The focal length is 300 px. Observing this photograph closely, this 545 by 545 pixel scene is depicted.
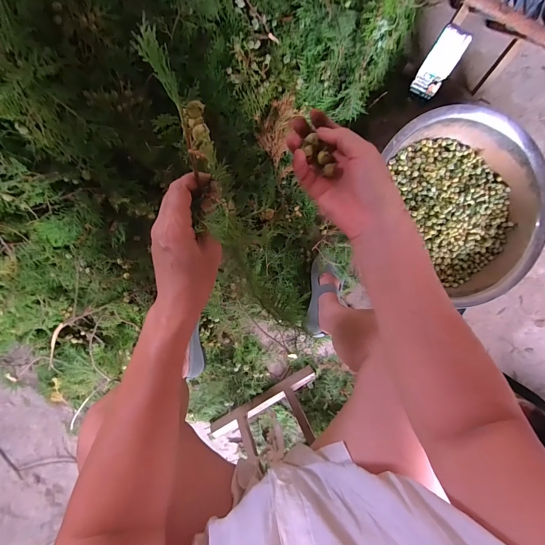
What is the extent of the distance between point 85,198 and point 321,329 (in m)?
0.569

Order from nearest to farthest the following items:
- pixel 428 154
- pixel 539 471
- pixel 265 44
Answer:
pixel 539 471
pixel 265 44
pixel 428 154

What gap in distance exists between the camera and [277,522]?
25.5 cm

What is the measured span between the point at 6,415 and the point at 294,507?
859mm

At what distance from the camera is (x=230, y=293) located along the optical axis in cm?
75.1

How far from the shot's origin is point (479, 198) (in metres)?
0.751

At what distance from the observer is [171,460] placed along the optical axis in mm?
290

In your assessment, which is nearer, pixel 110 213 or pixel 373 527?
pixel 373 527

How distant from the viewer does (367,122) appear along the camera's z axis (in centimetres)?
80.4

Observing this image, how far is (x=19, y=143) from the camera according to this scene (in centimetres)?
52.8

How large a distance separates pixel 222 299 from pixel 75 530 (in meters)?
0.527

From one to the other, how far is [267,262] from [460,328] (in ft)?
1.728

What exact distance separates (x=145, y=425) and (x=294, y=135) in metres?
0.305

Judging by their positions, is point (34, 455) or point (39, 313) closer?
point (39, 313)

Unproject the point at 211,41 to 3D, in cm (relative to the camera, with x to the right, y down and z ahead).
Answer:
(-11.3, -42.7, 54.9)

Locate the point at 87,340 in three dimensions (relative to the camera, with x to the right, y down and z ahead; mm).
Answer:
(-463, 170, 742)

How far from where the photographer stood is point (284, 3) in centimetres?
54.5

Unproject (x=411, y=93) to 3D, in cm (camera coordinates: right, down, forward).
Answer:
(36.1, -46.5, 77.3)

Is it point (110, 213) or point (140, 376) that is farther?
point (110, 213)

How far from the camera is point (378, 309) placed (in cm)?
29.0

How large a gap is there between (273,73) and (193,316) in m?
0.534

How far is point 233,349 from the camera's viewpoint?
0.783 m

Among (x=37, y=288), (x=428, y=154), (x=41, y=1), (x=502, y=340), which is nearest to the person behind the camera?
(x=41, y=1)
